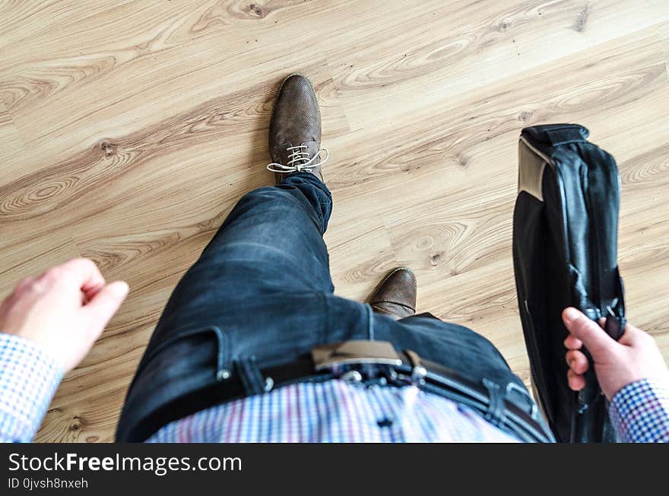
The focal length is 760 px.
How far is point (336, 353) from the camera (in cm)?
72.2
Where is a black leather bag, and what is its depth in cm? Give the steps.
Pixel: (565, 267)
Endpoints: (561, 124), (572, 440)
Size in the image = sqrt((572 - 561)**2 + (440 - 124)**2) = 316 px
True size ~ 39.6 cm
Distance from the camera = focal length * true size / size in the image = 760 * 39.6 / 316 = 95.2 cm
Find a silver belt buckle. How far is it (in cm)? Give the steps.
Pixel: (354, 354)
Endpoints: (311, 355), (397, 353)
Size in the image = sqrt((397 - 311)**2 + (355 - 353)**2) = 86 px
True size ~ 8.3 cm
Distance from the camera = focal length * true size / size in the image = 760 * 8.3 / 86 = 73.3 cm
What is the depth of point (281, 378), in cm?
72.2
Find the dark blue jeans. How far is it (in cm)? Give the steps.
Pixel: (274, 312)
Endpoints: (156, 327), (490, 342)
Size in the image = sqrt((490 - 156)**2 + (342 - 327)**2) = 334 px
True size ~ 34.8 cm
Distance from the camera = focal length * true size / size in the image = 760 * 34.8 / 334 = 79.2 cm
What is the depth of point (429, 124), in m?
1.21
